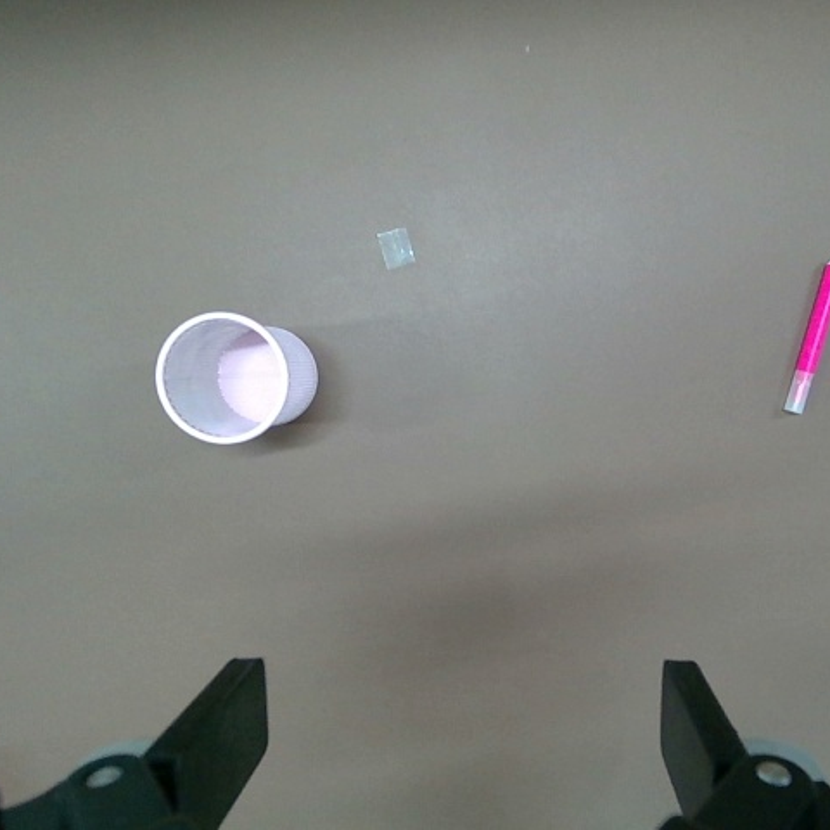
Q: Turning the photo upside down by spinning it 180 degrees, on which side would the pale pink cup seen at (232,379) appear, right or left?
A: right
Q: If this photo were mirrored by mistake, on which side of the small scrap seen at (396,249) would the pale pink cup seen at (232,379) appear, left or right?
A: right
